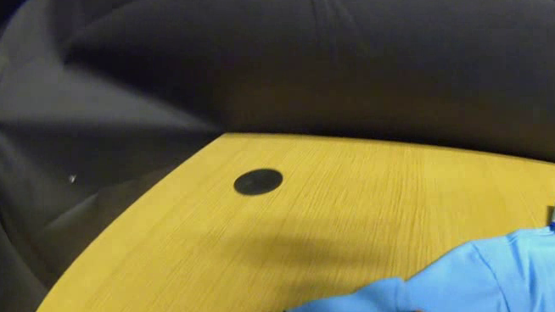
At what distance from the camera does the spot at (169, 183) appear? A rough figure will do.
31 cm
The spot at (301, 278) vs the spot at (320, 69), which is nearer the lens?
the spot at (301, 278)
I'd like to know how much farther the spot at (330, 83) is than the spot at (444, 86) from where the camera is. A rough figure will do.
5 cm
What distance separates the spot at (524, 180) from the camera? A rough figure will do.
20 cm
Give the depth of the spot at (339, 72) relative to the camera. A rough figure will do.
28 cm
